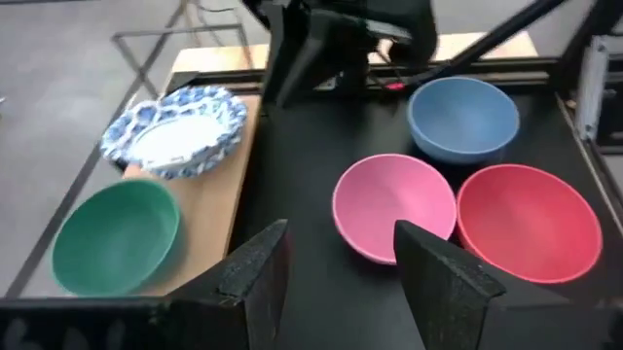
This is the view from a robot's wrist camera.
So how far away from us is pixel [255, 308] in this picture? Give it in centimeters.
Approx. 6.6 centimeters
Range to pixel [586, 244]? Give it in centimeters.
Approx. 35.0 centimeters
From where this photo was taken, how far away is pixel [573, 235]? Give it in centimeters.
Approx. 37.0 centimeters
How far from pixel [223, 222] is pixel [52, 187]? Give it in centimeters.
Approx. 179.3 centimeters
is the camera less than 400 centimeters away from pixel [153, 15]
Yes
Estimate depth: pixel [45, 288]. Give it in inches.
Approx. 54.5 inches
